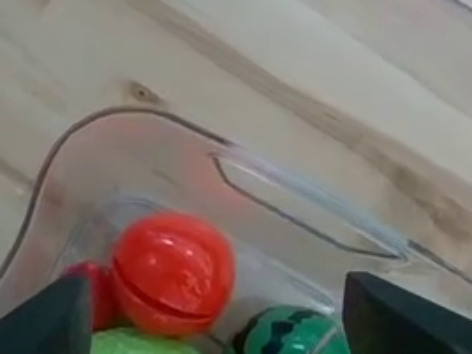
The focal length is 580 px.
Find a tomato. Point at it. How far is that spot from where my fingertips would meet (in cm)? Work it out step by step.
Where the fingertips would meet: pixel (235, 294), depth ≈ 10.9 cm
Tomato: pixel (171, 261), depth ≈ 23.7 cm
Forward = object depth - fingertip depth = 23.7 - 10.9 = 12.8 cm
Right of the fingertips ≈ -1.4 cm
Down from the fingertips ≈ 0.8 cm
Distance = √(forward² + right² + down²) = √(12.8² + (-1.4)² + 0.8²) = 12.9 cm
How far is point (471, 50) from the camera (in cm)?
31.6
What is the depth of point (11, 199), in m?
0.28
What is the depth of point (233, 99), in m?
0.30
